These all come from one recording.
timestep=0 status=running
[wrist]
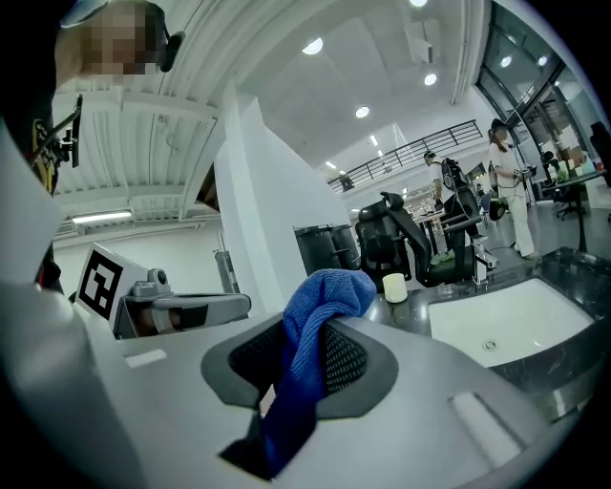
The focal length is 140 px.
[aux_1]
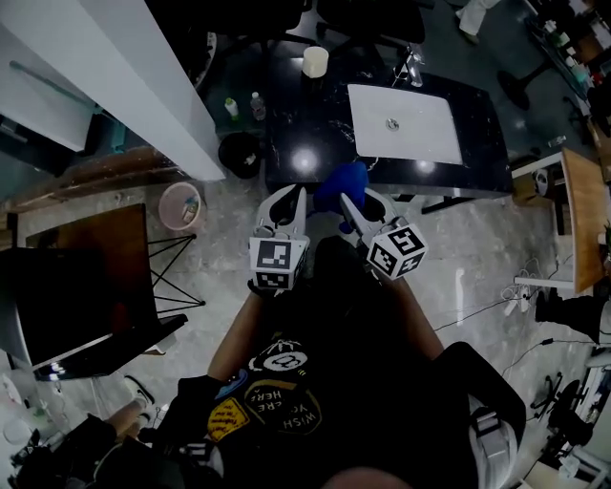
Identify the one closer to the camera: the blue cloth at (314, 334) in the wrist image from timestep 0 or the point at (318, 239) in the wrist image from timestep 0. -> The blue cloth at (314, 334) in the wrist image from timestep 0.
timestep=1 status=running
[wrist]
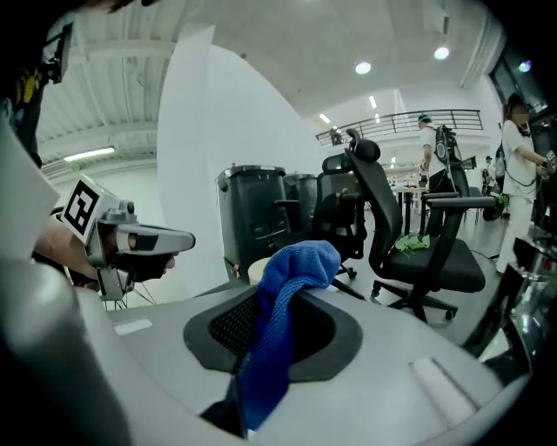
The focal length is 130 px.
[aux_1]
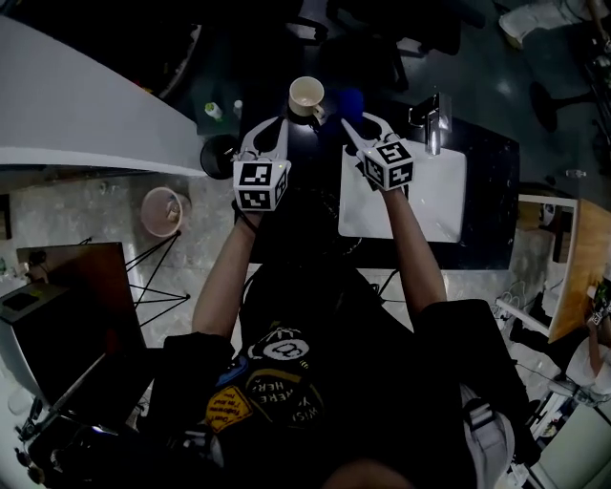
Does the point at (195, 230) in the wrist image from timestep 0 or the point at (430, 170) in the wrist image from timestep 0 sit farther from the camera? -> The point at (430, 170) in the wrist image from timestep 0.
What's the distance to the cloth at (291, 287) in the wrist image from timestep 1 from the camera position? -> 0.08 m.
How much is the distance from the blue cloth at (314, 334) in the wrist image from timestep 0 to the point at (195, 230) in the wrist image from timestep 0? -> 4.41 m.
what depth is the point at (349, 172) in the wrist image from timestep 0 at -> 5.92 m.
